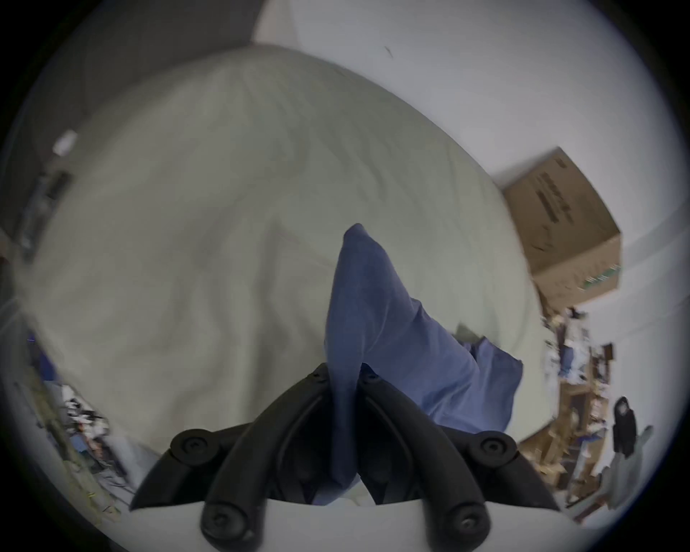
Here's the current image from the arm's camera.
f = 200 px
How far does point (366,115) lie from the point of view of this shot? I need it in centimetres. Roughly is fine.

Depth: 42 centimetres.

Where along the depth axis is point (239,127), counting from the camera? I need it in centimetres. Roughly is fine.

I'd say 24 centimetres.

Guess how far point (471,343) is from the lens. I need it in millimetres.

Point (471,343) sits about 307 millimetres away.

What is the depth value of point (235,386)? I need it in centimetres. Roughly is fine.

Roughly 15 centimetres.

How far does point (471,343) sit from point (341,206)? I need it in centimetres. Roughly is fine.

Straight line: 32 centimetres.

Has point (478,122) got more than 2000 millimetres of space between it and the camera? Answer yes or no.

No

